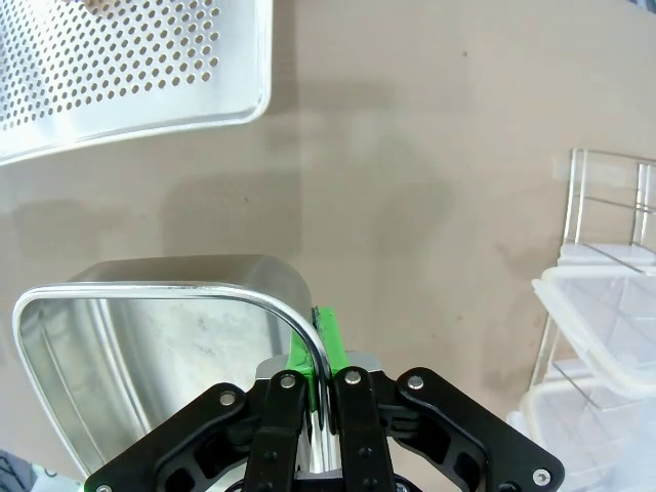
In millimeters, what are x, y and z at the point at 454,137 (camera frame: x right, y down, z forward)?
(90, -84, 256)

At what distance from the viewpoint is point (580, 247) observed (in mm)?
272

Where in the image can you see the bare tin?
[155, 349]

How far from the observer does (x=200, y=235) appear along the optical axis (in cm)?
27.8

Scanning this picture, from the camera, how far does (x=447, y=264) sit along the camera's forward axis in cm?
27.6

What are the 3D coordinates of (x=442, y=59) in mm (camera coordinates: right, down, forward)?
(82, -143, 244)

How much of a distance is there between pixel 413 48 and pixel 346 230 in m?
0.146

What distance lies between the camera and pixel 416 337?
0.289 meters

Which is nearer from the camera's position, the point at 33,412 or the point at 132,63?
the point at 132,63

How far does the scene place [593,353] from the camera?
0.554 ft

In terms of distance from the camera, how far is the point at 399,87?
249mm

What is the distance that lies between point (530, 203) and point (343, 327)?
0.587 ft

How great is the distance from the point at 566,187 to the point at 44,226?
1.546 feet

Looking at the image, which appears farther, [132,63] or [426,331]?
[426,331]

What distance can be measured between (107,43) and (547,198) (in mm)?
360

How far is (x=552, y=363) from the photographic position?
291mm

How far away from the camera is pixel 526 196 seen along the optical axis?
26.4 cm
